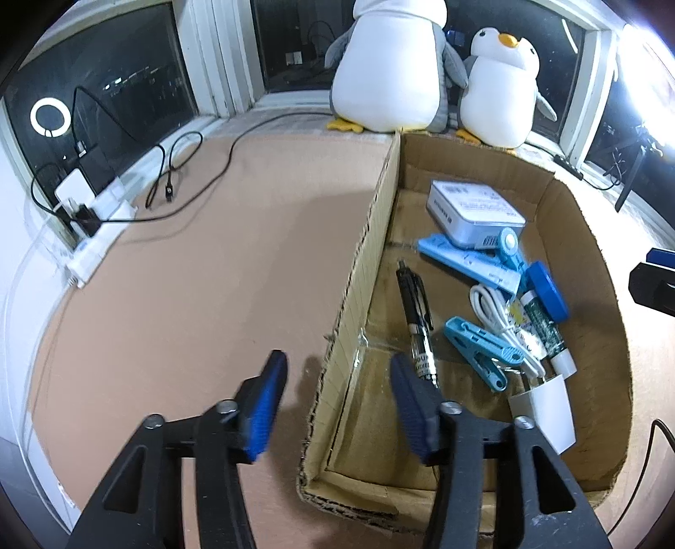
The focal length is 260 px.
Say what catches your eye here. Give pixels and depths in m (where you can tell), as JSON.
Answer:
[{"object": "small light-blue clip fan", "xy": [511, 249], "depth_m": 0.154}, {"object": "cardboard box", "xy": [371, 254]}]

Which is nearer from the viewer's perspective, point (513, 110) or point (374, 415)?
point (374, 415)

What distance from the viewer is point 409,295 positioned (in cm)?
16.0

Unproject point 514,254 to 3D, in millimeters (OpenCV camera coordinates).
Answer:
(124, -24, 154)

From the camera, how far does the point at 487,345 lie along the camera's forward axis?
124 millimetres

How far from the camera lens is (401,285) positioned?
0.548 ft

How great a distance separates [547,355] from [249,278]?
22.3 centimetres

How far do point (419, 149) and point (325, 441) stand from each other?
0.757ft

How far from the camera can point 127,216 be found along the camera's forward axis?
24.4 cm

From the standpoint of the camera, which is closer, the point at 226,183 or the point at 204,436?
the point at 204,436

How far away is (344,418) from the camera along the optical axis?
5.08 inches

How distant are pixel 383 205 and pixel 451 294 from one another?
0.077 m

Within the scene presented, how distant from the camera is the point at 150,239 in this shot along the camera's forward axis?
0.746 ft

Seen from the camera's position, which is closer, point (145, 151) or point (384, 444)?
point (384, 444)

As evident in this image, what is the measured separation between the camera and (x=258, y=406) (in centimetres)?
8.0

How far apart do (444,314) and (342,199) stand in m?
0.143

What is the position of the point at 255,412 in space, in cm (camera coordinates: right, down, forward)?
(-2.8, 4.1, 7.6)

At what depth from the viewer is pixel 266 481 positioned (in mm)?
113
